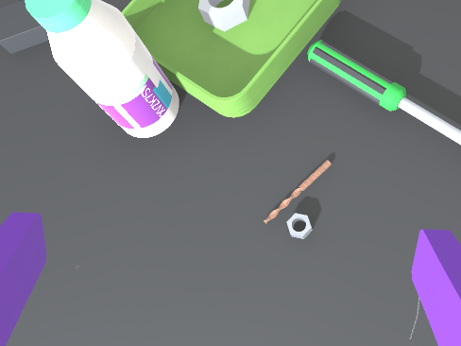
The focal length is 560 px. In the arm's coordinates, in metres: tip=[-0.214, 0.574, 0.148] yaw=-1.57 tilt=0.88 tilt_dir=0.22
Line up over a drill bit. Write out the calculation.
Drill bit: pixel (299, 189)
Spot straight below the gripper: (319, 328)
Gap right in the image ≈ -0.010 m
Gap up in the image ≈ 0.080 m
Image right, in the arm's axes = (cos(yaw), sin(yaw)) = (cos(-1.57), sin(-1.57)) = (0.001, -1.000)
Image up, in the arm's axes = (-sin(yaw), cos(yaw)) = (1.000, 0.001)
Move = gap right × image right + gap up × image up = -0.010 × (0.001, -1.000) + 0.080 × (1.000, 0.001) = (0.080, 0.010) m
Target = tip + move = (-0.214, 0.574) + (0.080, 0.010) = (-0.134, 0.584) m
Distance to move = √(0.080² + 0.010²) = 0.081 m
Lined up before the move (within 0.02 m)? 0.081 ≥ 0.02, so no
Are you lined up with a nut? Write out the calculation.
Nut: pixel (298, 218)
Spot straight below the gripper: (319, 328)
Gap right in the image ≈ -0.010 m
Gap up in the image ≈ 0.061 m
Image right, in the arm's axes = (cos(yaw), sin(yaw)) = (cos(-1.57), sin(-1.57)) = (0.001, -1.000)
Image up, in the arm's axes = (-sin(yaw), cos(yaw)) = (1.000, 0.001)
Move = gap right × image right + gap up × image up = -0.010 × (0.001, -1.000) + 0.061 × (1.000, 0.001) = (0.061, 0.010) m
Target = tip + move = (-0.214, 0.574) + (0.061, 0.010) = (-0.153, 0.584) m
Distance to move = √(0.061² + 0.010²) = 0.062 m
Lined up (within 0.02 m)? 0.062 ≥ 0.02, so no
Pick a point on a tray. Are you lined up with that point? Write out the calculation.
Tray: pixel (247, 44)
Spot straight below the gripper: (319, 328)
Gap right in the image ≈ -0.045 m
Gap up in the image ≈ 0.187 m
Image right, in the arm's axes = (cos(yaw), sin(yaw)) = (cos(-1.57), sin(-1.57)) = (0.001, -1.000)
Image up, in the arm's axes = (-sin(yaw), cos(yaw)) = (1.000, 0.001)
Move = gap right × image right + gap up × image up = -0.045 × (0.001, -1.000) + 0.187 × (1.000, 0.001) = (0.187, 0.045) m
Target = tip + move = (-0.214, 0.574) + (0.187, 0.045) = (-0.027, 0.619) m
Distance to move = √(0.187² + 0.045²) = 0.192 m
Lined up (within 0.02 m)? 0.192 ≥ 0.02, so no
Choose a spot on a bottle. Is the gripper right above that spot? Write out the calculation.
Bottle: pixel (103, 54)
Spot straight below the gripper: (319, 328)
Gap right in the image ≈ -0.103 m
Gap up in the image ≈ 0.129 m
Image right, in the arm's axes = (cos(yaw), sin(yaw)) = (cos(-1.57), sin(-1.57)) = (0.001, -1.000)
Image up, in the arm's axes = (-sin(yaw), cos(yaw)) = (1.000, 0.001)
Move = gap right × image right + gap up × image up = -0.103 × (0.001, -1.000) + 0.129 × (1.000, 0.001) = (0.129, 0.103) m
Target = tip + move = (-0.214, 0.574) + (0.129, 0.103) = (-0.085, 0.677) m
Distance to move = √(0.129² + 0.103²) = 0.165 m
Lined up (within 0.02 m)? 0.165 ≥ 0.02, so no
